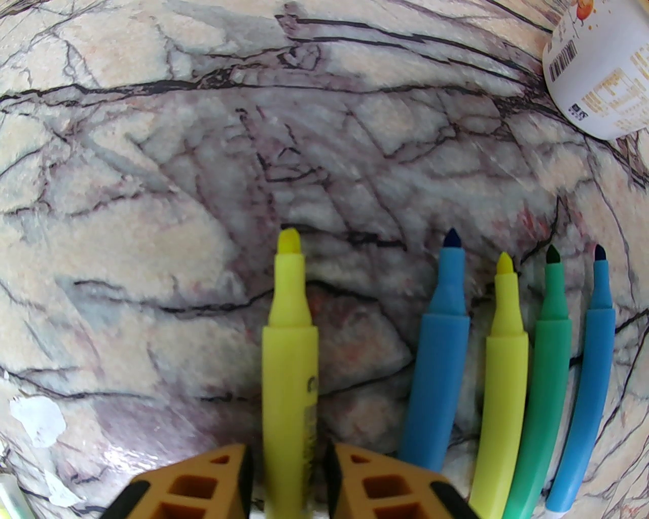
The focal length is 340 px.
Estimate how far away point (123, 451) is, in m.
0.094
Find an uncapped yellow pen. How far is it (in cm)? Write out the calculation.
Location: (289, 324)
Edge pixels: (262, 373), (317, 373)
Size in the image = 317 - 262 = 55 px
Real size ≈ 1.5 cm
Depth = focal length · real size / size in the image = 340 · 1.5 / 55 = 9.3 cm
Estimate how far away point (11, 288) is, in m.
0.101
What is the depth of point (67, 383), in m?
0.097
